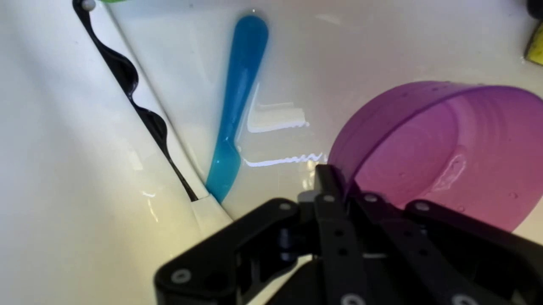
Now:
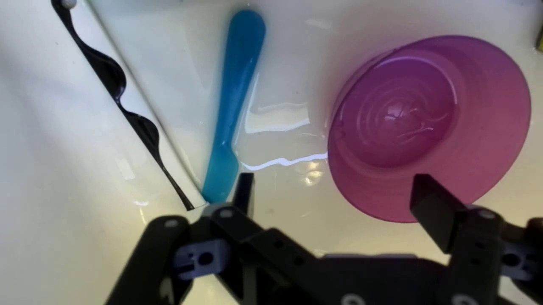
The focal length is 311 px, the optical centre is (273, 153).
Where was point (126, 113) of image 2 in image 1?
[137, 108]
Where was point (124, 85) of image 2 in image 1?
[136, 83]
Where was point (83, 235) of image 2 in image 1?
[94, 220]
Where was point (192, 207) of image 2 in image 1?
[196, 198]
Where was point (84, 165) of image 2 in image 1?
[97, 156]
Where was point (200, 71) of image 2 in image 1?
[207, 71]
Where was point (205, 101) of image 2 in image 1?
[211, 100]
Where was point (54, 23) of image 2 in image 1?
[74, 23]
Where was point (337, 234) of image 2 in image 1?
hidden
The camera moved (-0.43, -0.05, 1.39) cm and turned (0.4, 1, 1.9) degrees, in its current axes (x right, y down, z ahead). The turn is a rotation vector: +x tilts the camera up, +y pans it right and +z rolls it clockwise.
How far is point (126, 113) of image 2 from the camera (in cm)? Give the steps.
Match in image 1: (137, 108)
Lens distortion: small
With the camera's turn undone = (137, 108) rotated by (-0.4, -1, -1.9) degrees = (129, 115)
Parallax in x = 129 − 126 = 3 px, too small to triangulate
Depth ≈ 21.0 cm
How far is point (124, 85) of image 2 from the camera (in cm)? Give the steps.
Match in image 1: (136, 83)
Lens distortion: small
With the camera's turn undone = (136, 83) rotated by (-0.4, -1, -1.9) degrees = (127, 89)
Parallax in y = 89 − 85 = 4 px, too small to triangulate
Depth ≈ 20.2 cm
